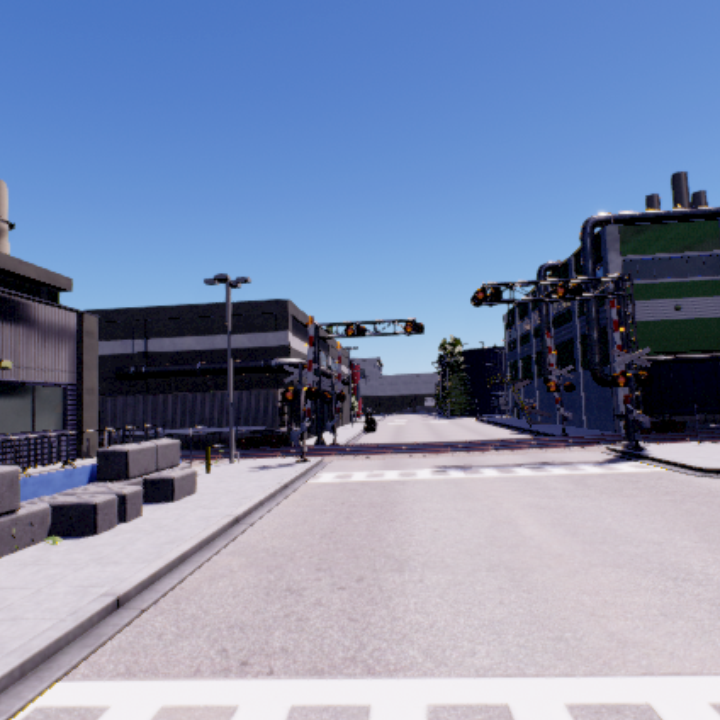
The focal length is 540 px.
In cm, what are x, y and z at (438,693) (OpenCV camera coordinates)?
(85, 358, 578)

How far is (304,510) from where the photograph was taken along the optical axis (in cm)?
1641

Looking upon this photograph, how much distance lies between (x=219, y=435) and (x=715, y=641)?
31965 mm

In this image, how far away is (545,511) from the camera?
1464cm

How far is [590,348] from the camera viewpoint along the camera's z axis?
1558 inches

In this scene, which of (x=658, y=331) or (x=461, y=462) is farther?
(x=658, y=331)

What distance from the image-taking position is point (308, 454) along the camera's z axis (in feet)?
101

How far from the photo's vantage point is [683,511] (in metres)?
13.9

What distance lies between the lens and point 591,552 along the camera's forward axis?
420 inches

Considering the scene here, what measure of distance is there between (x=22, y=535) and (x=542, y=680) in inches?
440

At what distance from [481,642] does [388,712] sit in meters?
1.95

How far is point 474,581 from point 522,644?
8.08ft

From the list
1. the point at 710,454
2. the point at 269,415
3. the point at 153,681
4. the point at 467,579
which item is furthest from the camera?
the point at 269,415

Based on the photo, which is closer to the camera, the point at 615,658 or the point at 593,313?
the point at 615,658

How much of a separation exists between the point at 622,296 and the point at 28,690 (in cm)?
2924

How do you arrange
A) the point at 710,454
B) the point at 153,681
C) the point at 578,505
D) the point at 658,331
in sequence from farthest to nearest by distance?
the point at 658,331, the point at 710,454, the point at 578,505, the point at 153,681

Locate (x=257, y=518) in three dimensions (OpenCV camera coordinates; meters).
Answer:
(-2.85, 4.44, 15.14)

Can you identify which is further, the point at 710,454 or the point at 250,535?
the point at 710,454

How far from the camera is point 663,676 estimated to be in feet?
19.4

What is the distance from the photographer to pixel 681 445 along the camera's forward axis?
1103 inches

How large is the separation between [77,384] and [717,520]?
1938 cm

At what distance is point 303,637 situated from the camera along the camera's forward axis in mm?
7353

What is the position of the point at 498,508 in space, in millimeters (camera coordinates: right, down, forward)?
(3945, 4250, 15379)
